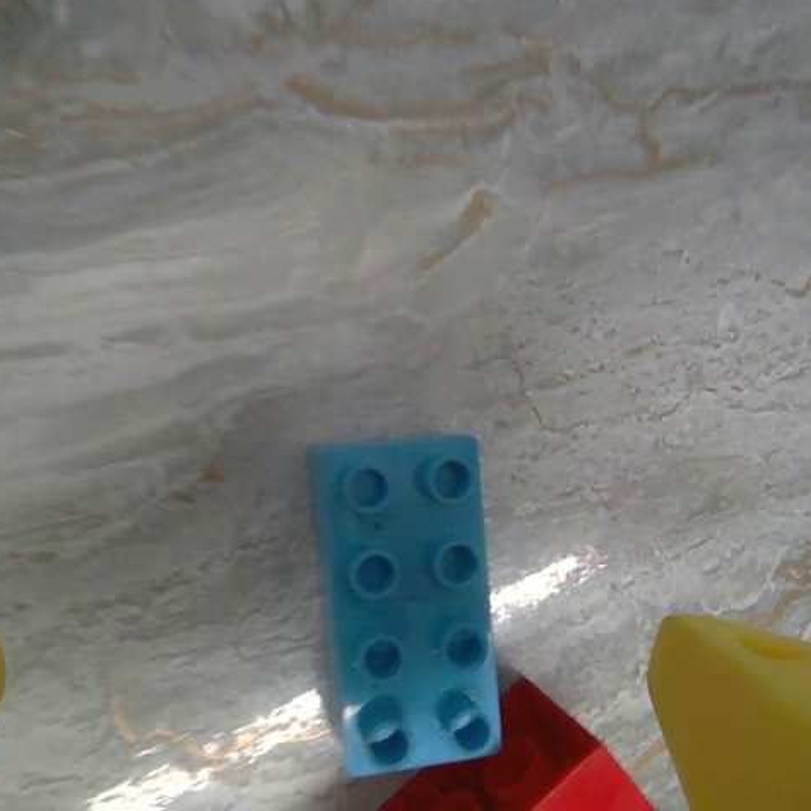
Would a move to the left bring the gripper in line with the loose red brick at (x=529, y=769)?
No.
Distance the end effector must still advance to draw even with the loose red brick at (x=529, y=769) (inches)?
0.7
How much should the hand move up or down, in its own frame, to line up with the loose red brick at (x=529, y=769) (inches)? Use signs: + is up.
-1.9
